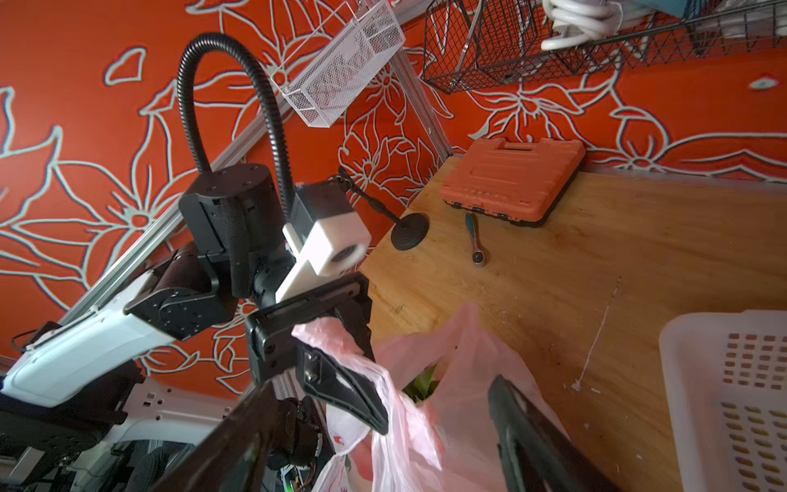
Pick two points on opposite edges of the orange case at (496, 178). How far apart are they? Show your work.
Physical size ≈ 26.4 cm
Endpoints: (449, 176), (566, 183)
Apparent size = √((566 − 449)² + (183 − 176)²) = 117 px
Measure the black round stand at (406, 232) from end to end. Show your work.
Physical size ≈ 11.4 cm
Endpoints: (391, 240), (428, 222)
Apparent size = √((428 − 391)² + (240 − 222)²) = 41 px
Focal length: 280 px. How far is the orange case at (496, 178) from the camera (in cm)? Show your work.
Depth = focal length × physical size / apparent size = 280 × 26.4 / 117 = 63.2 cm
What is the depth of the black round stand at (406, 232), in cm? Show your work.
Depth = focal length × physical size / apparent size = 280 × 11.4 / 41 = 77.9 cm
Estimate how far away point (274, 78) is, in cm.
61.7
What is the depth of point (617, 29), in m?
0.264
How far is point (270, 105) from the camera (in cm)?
15.0
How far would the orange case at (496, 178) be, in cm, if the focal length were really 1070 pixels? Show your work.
Depth = focal length × physical size / apparent size = 1070 × 26.4 / 117 = 241.4 cm
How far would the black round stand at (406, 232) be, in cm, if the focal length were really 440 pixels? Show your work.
Depth = focal length × physical size / apparent size = 440 × 11.4 / 41 = 122.3 cm
